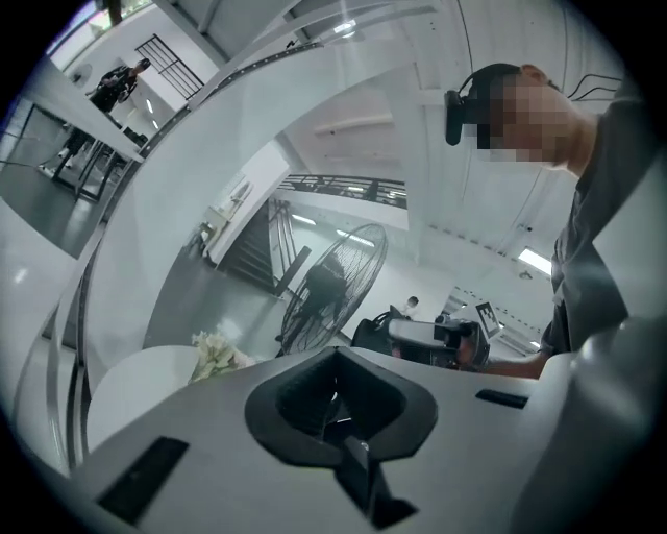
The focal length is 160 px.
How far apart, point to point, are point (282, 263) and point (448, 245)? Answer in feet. 11.1
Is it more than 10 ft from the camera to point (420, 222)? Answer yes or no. No
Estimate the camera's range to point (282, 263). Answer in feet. 11.7
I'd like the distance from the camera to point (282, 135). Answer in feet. 14.9
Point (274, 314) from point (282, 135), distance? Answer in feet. 19.5
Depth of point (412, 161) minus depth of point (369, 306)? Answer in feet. -6.2
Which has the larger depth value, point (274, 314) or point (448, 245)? point (274, 314)
